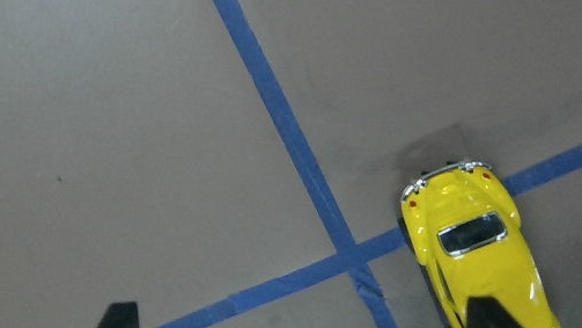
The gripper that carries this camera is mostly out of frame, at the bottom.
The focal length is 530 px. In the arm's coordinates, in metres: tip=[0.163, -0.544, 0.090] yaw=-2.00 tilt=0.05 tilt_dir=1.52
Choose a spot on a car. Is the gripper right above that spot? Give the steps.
Car: pixel (458, 221)
Where the gripper would land: (295, 217)
Offset right in the image ≈ 0.068 m
Offset up in the image ≈ 0.007 m
Image right, in the arm's axes = (cos(yaw), sin(yaw)) = (cos(-2.00), sin(-2.00)) = (-0.416, -0.909)
Image up, in the arm's axes = (-sin(yaw), cos(yaw)) = (0.909, -0.416)
Move = offset right × image right + offset up × image up = 0.068 × (-0.416, -0.909) + 0.007 × (0.909, -0.416) = (-0.022, -0.065) m
New position = tip + move = (0.163, -0.544) + (-0.022, -0.065) = (0.141, -0.609) m
Length of the move = √((-0.022)² + (-0.065)²) = 0.069 m
Lined up (within 0.02 m)? 0.069 ≥ 0.02, so no
